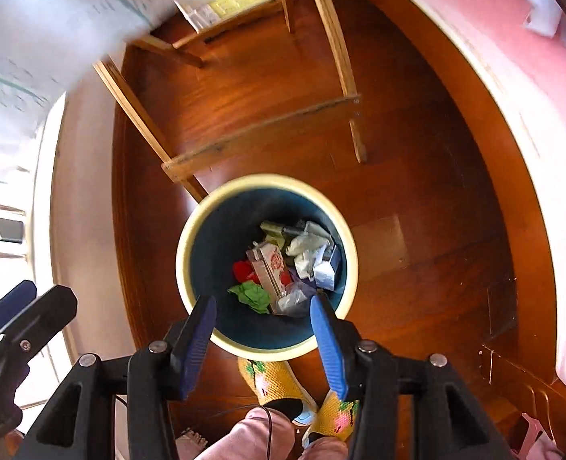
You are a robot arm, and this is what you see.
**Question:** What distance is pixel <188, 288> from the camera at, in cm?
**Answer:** 32.6

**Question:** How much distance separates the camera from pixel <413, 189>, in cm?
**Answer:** 49.3

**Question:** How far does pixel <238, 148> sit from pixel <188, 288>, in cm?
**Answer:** 26.2

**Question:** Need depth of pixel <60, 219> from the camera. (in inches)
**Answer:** 15.8

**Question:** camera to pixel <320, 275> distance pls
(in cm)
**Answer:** 40.2

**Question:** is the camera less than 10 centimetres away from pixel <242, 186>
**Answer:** no

